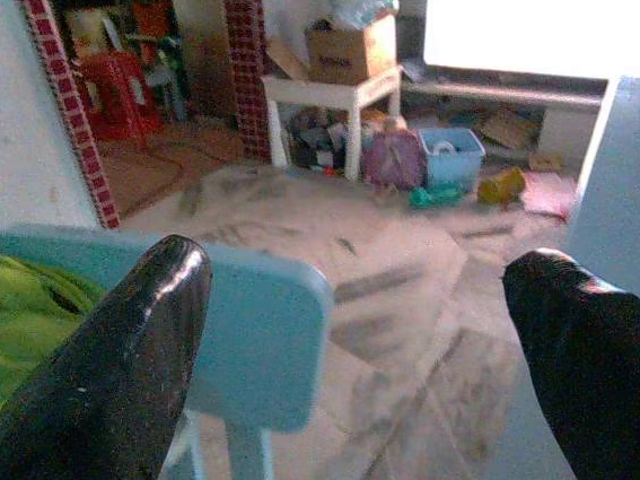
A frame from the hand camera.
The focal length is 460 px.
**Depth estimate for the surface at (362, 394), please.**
about 1044 mm

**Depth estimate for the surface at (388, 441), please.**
about 949 mm

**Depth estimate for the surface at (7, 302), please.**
about 359 mm

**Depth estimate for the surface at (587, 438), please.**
about 74 mm

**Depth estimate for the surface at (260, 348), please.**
about 399 mm

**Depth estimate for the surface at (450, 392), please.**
about 1038 mm

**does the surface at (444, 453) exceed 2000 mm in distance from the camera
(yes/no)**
no

